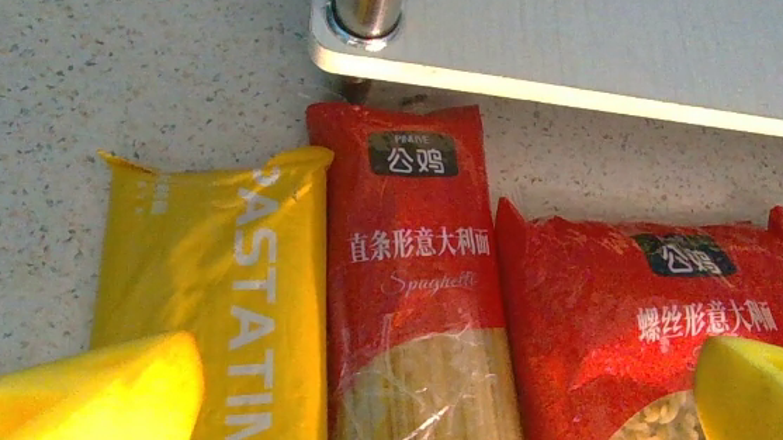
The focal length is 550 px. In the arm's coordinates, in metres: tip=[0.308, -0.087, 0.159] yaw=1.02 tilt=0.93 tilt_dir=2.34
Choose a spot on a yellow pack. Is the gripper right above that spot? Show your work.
Yellow pack: pixel (215, 255)
Spot straight below the gripper: (342, 385)
Gap right in the image: about -0.051 m
Gap up in the image: about 0.044 m
Image right, in the arm's axes = (cos(yaw), sin(yaw)) = (cos(1.02), sin(1.02)) = (0.523, 0.852)
Image up, in the arm's axes = (-sin(yaw), cos(yaw)) = (-0.852, 0.523)
Move = gap right * image right + gap up * image up = -0.051 * (0.523, 0.852) + 0.044 * (-0.852, 0.523) = (-0.064, -0.020) m
Target = tip + move = (0.308, -0.087) + (-0.064, -0.020) = (0.244, -0.107) m
Length of the move = sqrt((-0.064)^2 + (-0.020)^2) = 0.067 m
Lined up (within 0.02 m)? 0.067 >= 0.02, so no
